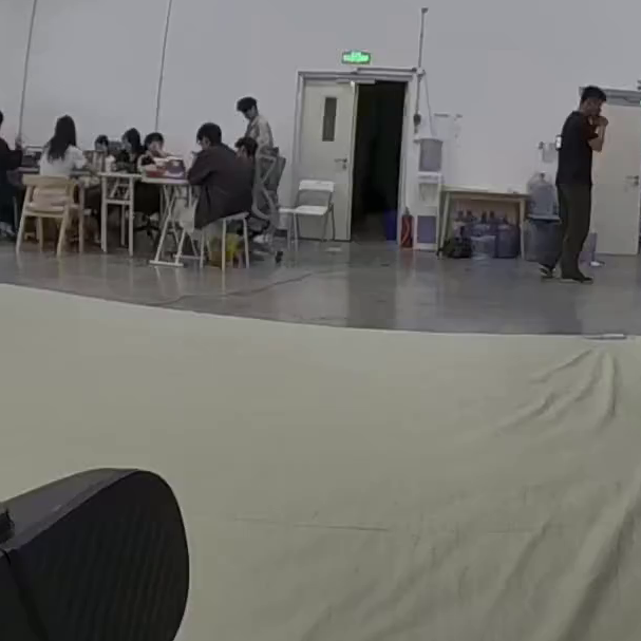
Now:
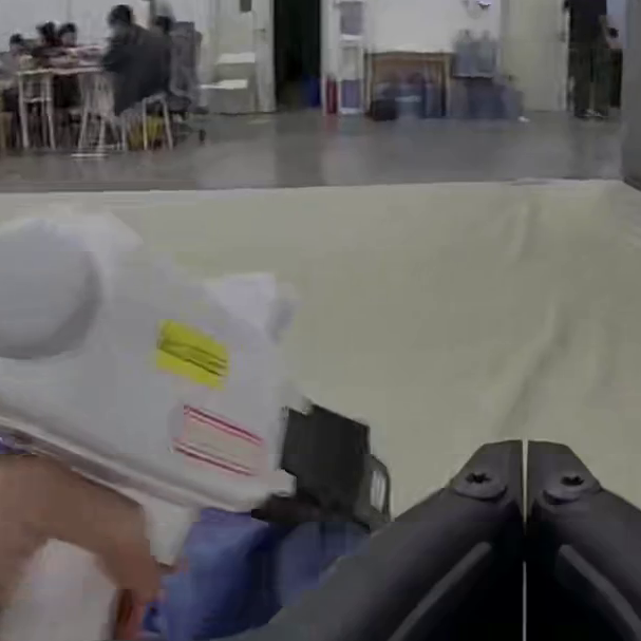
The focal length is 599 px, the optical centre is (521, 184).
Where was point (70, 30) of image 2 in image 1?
[156, 139]
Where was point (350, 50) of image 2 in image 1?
[427, 186]
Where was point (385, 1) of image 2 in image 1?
[464, 141]
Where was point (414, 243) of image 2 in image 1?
[503, 395]
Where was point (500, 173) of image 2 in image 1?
[571, 318]
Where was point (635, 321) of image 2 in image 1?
out of view
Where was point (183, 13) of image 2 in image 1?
[267, 135]
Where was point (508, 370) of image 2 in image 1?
[597, 521]
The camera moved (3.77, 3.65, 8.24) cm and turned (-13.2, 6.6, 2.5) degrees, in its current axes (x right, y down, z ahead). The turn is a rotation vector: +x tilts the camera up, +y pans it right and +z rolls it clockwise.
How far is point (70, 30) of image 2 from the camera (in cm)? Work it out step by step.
Match in image 1: (156, 139)
Lens distortion: too large to triangulate
Depth ≈ 527.9 cm
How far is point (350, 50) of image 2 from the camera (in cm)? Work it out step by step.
Match in image 1: (427, 186)
Lens distortion: too large to triangulate
Depth ≈ 660.5 cm
